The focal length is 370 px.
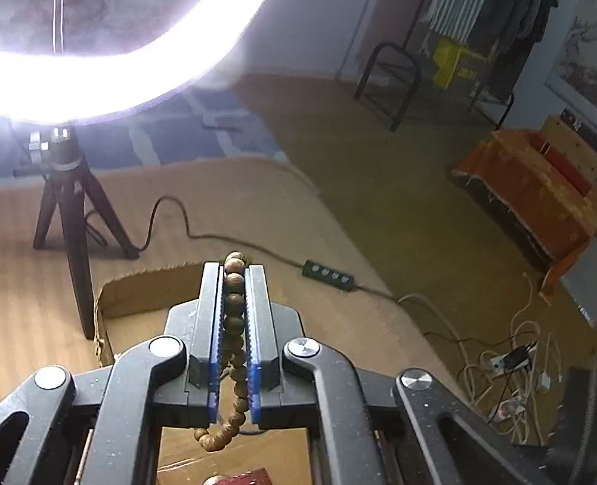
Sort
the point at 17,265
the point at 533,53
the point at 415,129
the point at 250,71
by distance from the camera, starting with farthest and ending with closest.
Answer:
the point at 533,53 → the point at 415,129 → the point at 250,71 → the point at 17,265

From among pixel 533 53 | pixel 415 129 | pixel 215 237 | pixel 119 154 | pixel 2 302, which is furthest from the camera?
pixel 533 53

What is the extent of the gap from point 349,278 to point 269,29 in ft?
5.115

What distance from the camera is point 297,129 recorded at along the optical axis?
4.822ft

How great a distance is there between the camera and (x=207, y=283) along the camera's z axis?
108 millimetres

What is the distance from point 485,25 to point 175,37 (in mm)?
2278

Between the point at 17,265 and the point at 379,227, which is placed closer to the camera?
the point at 17,265

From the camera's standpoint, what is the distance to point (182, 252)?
16.86 inches

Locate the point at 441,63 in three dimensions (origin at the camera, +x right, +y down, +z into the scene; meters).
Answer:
(0.873, -0.980, 1.845)

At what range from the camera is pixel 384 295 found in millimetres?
501

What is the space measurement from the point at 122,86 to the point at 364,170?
51.01 inches

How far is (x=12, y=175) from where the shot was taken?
1.320 ft

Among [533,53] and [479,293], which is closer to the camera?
[479,293]

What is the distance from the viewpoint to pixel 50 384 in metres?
0.058

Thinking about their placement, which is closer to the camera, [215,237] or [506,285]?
[215,237]

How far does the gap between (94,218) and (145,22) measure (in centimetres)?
30.5

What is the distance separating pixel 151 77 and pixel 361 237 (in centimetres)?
99.1

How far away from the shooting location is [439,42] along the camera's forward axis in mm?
1821

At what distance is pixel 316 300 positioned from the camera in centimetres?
45.4

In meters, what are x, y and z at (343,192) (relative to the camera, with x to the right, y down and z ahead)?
(0.158, -0.171, 1.273)

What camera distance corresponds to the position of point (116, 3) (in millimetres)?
158

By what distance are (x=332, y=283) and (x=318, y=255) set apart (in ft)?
0.173

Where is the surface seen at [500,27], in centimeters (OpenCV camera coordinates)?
(125.7, -115.3, 164.4)
